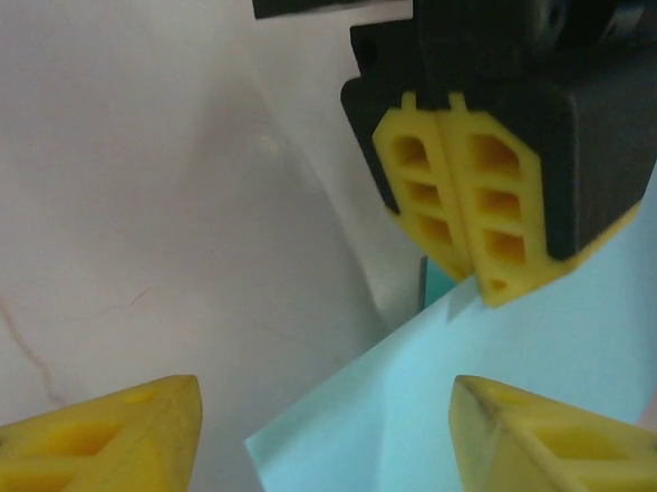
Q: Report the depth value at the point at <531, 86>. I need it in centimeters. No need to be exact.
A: About 6cm
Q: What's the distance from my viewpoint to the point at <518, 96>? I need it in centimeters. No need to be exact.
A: About 7cm
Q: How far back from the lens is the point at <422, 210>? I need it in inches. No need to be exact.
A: About 4in
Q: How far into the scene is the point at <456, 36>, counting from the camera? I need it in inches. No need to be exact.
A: About 3in
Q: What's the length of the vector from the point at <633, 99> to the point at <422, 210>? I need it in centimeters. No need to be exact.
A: About 5cm
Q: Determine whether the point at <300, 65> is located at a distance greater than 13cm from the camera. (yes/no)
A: Yes
